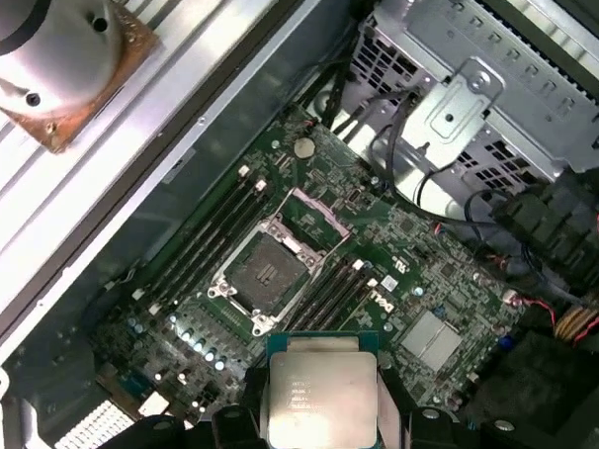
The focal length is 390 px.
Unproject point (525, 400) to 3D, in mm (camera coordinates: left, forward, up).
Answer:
(-174, 297, -135)

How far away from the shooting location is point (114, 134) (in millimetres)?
395

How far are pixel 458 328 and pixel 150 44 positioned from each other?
0.41 meters

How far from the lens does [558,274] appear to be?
332mm

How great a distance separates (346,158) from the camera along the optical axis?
14.90 inches

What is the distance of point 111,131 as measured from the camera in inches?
15.54

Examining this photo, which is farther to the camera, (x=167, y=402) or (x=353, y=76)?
(x=353, y=76)

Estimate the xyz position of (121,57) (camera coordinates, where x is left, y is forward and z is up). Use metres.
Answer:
(0.176, 0.385, 0.164)

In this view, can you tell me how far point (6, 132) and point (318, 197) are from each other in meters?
0.32

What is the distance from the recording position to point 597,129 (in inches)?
10.89

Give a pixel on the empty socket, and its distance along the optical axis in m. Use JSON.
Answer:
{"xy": [265, 272], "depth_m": 0.369}

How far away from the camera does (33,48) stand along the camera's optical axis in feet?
1.01

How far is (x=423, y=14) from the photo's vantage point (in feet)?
0.99

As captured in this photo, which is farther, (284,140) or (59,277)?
(284,140)

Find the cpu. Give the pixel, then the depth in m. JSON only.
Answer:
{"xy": [321, 404], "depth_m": 0.149}

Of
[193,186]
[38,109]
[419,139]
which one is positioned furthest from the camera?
[38,109]

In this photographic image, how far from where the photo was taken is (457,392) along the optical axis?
1.214 feet

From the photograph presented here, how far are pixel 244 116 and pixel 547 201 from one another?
0.804ft

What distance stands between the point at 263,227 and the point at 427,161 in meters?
0.16
